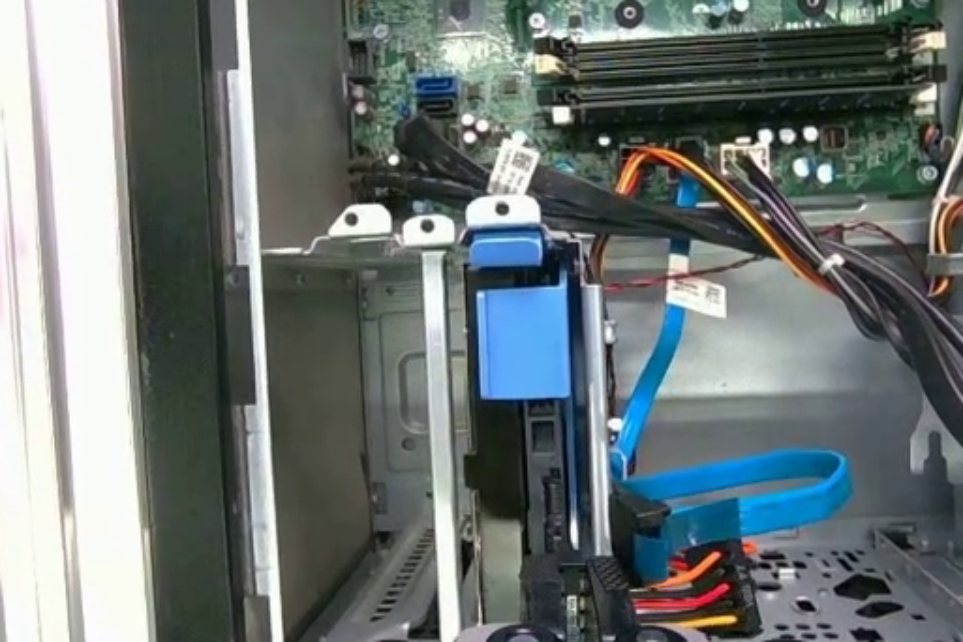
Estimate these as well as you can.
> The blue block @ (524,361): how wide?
about 21 mm
